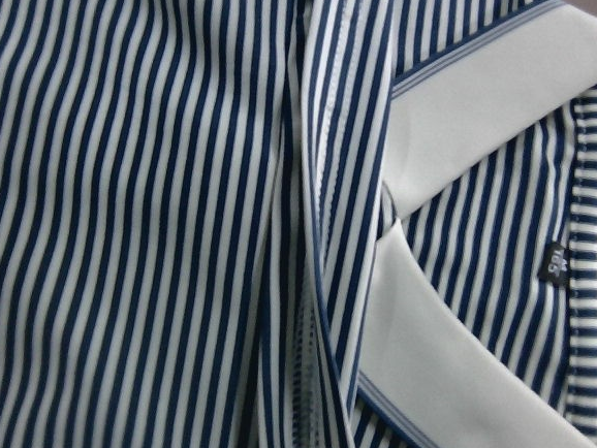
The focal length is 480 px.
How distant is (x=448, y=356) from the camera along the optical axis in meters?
0.165

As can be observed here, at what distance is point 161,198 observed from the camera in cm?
16.2

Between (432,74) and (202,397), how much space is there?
0.457 ft

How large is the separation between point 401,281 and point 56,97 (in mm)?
136

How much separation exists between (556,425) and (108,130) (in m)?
0.183

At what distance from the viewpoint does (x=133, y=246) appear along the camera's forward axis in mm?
163

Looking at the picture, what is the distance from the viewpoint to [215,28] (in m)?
0.169

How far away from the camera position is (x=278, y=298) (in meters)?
0.160

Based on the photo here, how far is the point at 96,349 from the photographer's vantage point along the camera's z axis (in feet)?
0.511

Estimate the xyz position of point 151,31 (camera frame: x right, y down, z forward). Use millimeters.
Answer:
(-53, -70, 172)

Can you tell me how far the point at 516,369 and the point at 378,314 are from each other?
5.5cm

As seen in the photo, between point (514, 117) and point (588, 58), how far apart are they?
0.036m

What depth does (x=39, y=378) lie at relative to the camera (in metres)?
0.154

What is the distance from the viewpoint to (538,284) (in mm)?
172

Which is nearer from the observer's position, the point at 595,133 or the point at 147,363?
the point at 147,363

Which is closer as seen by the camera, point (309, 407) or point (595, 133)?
point (309, 407)

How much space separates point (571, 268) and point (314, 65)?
11.8 cm

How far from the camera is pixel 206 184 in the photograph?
0.534 ft

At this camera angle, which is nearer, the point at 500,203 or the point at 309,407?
the point at 309,407

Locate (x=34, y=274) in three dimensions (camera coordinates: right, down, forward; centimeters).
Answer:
(-8.8, 1.7, 15.7)

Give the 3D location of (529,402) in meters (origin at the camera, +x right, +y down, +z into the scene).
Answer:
(0.078, 0.061, 0.163)
